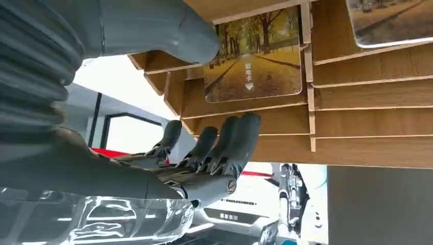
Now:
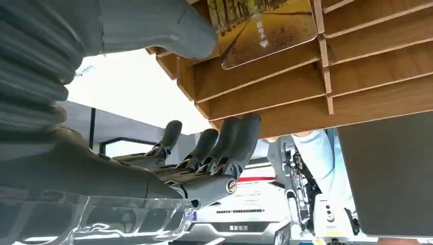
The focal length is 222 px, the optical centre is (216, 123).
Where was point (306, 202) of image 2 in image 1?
[298, 203]
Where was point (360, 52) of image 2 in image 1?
[347, 105]
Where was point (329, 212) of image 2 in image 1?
[318, 218]
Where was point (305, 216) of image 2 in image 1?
[295, 215]
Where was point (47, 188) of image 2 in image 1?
on the gripper
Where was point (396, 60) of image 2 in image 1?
[384, 116]
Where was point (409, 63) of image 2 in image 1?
[396, 121]
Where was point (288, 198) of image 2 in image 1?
[280, 198]
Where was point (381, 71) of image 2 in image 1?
[368, 123]
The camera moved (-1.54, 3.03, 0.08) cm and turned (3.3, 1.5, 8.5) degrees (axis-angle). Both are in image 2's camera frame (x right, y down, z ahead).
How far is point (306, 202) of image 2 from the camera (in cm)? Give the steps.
Same point in image 1: (298, 203)
Lens distortion: small
Corrected for the turn = (298, 203) rotated by (-3.3, -1.5, -8.5) degrees = (305, 204)
Parallax in y = 204 − 202 = 2 px, too small to triangulate
Depth by eye ≈ 190.4 cm
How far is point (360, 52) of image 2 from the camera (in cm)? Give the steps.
Same point in image 1: (347, 105)
Lens distortion: small
Corrected for the turn = (347, 105) rotated by (-3.3, -1.5, -8.5) degrees = (336, 100)
Parallax in y = 100 − 52 = 48 px
Pixels from centre = 100 − 123 = -23 px
Depth = (focal length × move down − pixels from centre × move ahead) / parallax = (222 × 3.03 − (-23) × 0.08) / 48 = (672.66 − (-1.84)) / 48 = 674.5 / 48 = 14.1 cm
